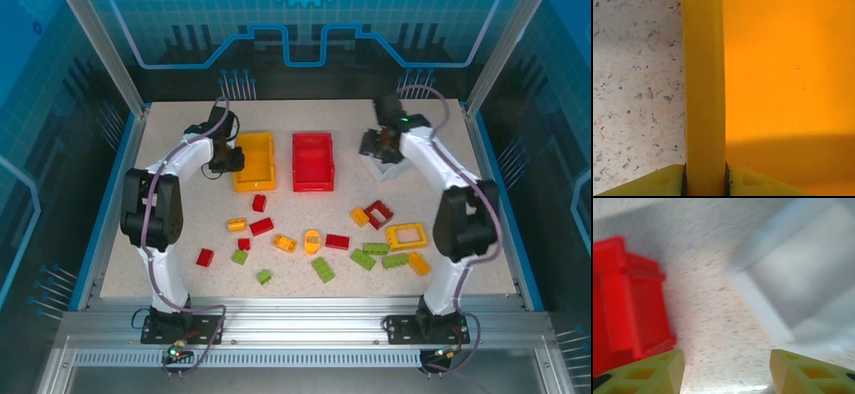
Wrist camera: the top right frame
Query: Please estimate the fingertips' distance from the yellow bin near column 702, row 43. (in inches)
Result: 1.9
